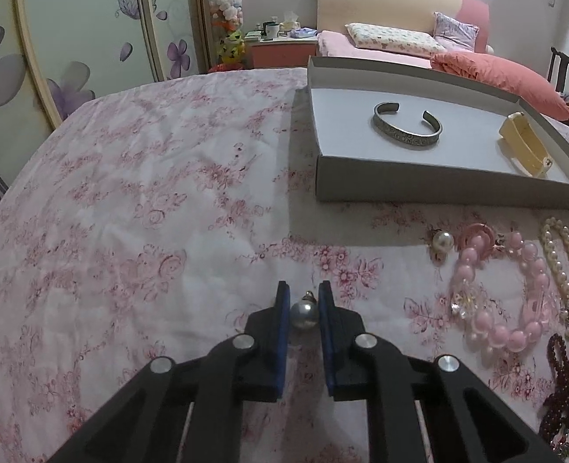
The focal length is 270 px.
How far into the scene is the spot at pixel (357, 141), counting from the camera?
Roughly 8.2 in

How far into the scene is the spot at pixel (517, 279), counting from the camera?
Roughly 4.8 in

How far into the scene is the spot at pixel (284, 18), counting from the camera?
Roughly 61.9 in

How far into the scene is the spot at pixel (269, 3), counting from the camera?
Roughly 58.5 in

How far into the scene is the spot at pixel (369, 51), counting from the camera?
Roughly 51.5 in

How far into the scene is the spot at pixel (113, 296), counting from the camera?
Roughly 5.2 in

